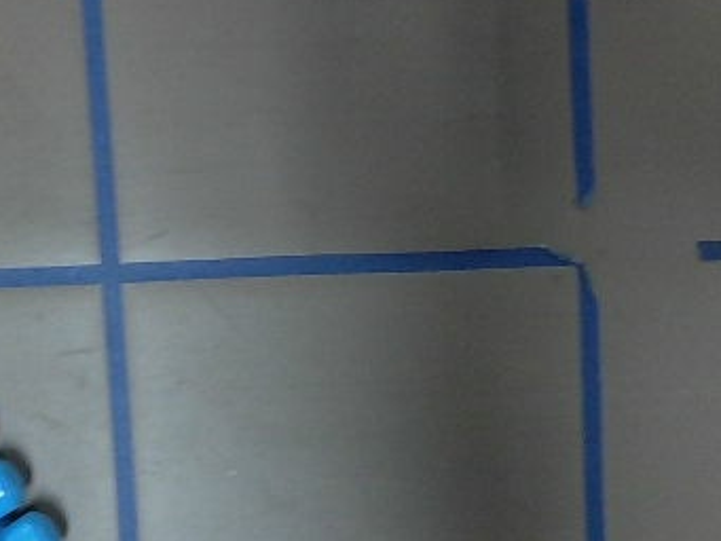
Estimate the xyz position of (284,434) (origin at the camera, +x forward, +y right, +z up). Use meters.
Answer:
(0.502, -0.039, -0.084)

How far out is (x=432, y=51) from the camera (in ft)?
1.609

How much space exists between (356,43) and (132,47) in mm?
111

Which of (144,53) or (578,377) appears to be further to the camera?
(578,377)

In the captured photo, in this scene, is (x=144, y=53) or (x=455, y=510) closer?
(x=144, y=53)

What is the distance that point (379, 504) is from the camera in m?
0.511

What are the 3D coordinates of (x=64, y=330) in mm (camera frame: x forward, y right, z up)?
(486, -150, -31)

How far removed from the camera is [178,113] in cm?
48.0

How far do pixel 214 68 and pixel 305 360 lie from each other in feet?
0.505

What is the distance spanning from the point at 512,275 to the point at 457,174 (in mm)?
59

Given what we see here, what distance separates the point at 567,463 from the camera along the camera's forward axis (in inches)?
20.42

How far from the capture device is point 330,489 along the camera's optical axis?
1.665 feet

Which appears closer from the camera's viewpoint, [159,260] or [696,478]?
[159,260]

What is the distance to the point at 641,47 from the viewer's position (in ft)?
1.645

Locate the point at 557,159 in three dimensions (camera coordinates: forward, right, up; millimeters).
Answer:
(502, 98, 56)

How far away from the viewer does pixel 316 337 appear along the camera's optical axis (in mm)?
499

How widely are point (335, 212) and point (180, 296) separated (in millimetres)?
89

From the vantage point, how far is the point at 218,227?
1.601 ft

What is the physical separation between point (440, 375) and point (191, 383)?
0.127 m

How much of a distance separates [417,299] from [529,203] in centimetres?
7.4

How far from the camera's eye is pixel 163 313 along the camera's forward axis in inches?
19.28
